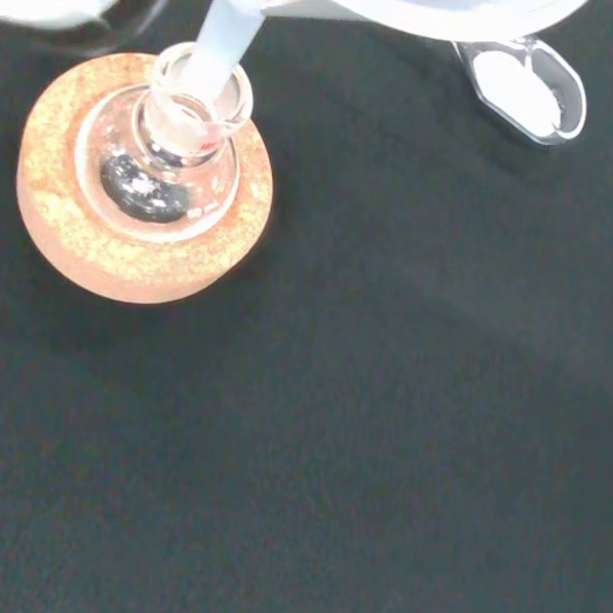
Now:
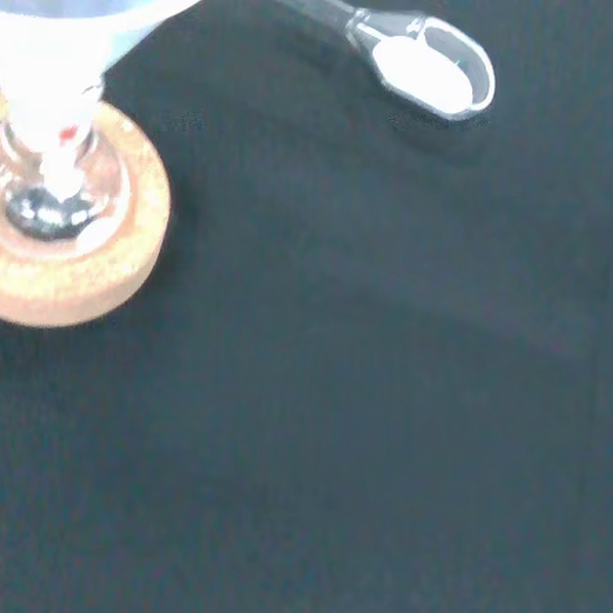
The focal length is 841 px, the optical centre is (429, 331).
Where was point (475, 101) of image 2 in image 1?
[564, 128]
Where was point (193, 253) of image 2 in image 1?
[277, 245]
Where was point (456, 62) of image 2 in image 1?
[549, 85]
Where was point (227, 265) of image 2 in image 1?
[307, 262]
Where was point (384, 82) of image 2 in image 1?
[480, 95]
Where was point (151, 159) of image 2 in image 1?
[259, 150]
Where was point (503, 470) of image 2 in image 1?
[540, 501]
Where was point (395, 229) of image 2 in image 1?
[470, 247]
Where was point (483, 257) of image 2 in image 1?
[549, 286]
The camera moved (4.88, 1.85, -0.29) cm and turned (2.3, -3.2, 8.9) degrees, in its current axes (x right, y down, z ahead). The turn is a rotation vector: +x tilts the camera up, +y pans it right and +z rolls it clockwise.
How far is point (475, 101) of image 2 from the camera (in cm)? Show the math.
In image 1: (564, 128)
Lens distortion: small
Corrected for the turn = (564, 128) rotated by (-2.3, 3.2, -8.9) degrees = (580, 140)
Shift in x = 580 - 475 = 105 px
Pixels from centre = 580 - 429 = 151 px
Depth = (focal length × move right - pixels from centre × move ahead) / shift = (841 × 4.88 - 151 × (-0.29)) / 105 = (4104.08 - (-43.79)) / 105 = 4147.87 / 105 = 39.5 cm
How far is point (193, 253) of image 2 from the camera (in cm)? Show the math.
In image 1: (277, 245)
Lens distortion: small
Corrected for the turn = (277, 245) rotated by (-2.3, 3.2, -8.9) degrees = (317, 300)
Shift in x = 317 - 193 = 124 px
Pixels from centre = 317 - 429 = -112 px
Depth = (focal length × move right - pixels from centre × move ahead) / shift = (841 × 4.88 - (-112) × (-0.29)) / 124 = (4104.08 - 32.48) / 124 = 4071.6 / 124 = 32.8 cm
